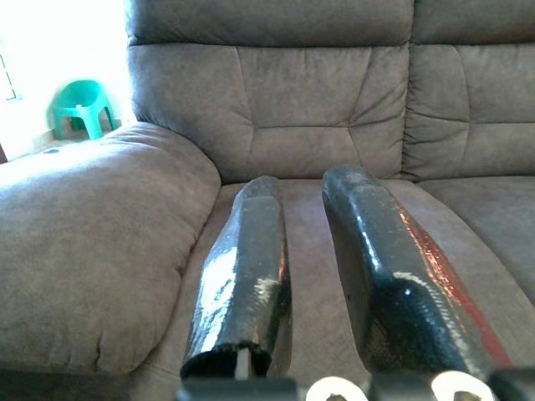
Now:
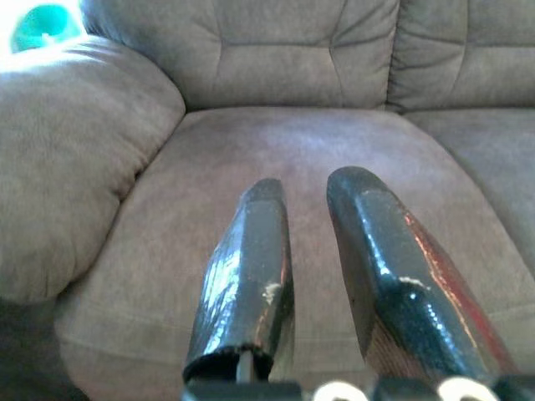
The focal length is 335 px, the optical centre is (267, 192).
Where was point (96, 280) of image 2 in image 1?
[167, 351]
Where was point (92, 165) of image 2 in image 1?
[163, 247]
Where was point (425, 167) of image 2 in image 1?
[446, 239]
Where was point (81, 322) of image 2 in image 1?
[155, 390]
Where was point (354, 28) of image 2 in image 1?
[370, 111]
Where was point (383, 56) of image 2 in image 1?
[396, 133]
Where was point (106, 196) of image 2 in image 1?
[173, 274]
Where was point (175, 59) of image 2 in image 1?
[213, 141]
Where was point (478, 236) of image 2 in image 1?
[503, 306]
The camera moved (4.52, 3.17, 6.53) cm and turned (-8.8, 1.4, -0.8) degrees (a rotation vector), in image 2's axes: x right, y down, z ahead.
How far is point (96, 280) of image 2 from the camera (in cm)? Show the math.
Match in image 1: (167, 351)
Lens distortion: small
Corrected for the turn = (167, 351) rotated by (8.8, -1.4, 0.8) degrees = (162, 291)
Parallax in x = 162 - 96 = 66 px
Pixels from centre = 162 - 267 = -105 px
Depth = (focal length * move right - pixels from centre * move ahead) / parallax = (335 * 4.52 - (-105) * 6.53) / 66 = (1514.2 - (-685.65)) / 66 = 2199.85 / 66 = 33.3 cm
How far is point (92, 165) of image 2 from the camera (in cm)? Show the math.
Match in image 1: (163, 247)
Lens distortion: small
Corrected for the turn = (163, 247) rotated by (8.8, -1.4, 0.8) degrees = (155, 194)
Parallax in x = 155 - 92 = 63 px
Pixels from centre = 155 - 267 = -112 px
Depth = (focal length * move right - pixels from centre * move ahead) / parallax = (335 * 4.52 - (-112) * 6.53) / 63 = (1514.2 - (-731.36)) / 63 = 2245.56 / 63 = 35.6 cm
